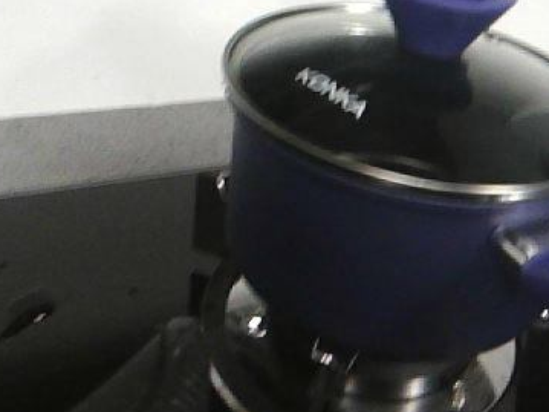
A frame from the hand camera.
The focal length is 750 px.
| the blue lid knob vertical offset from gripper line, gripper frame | 2.5 cm up |
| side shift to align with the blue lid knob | 2.7 cm right |
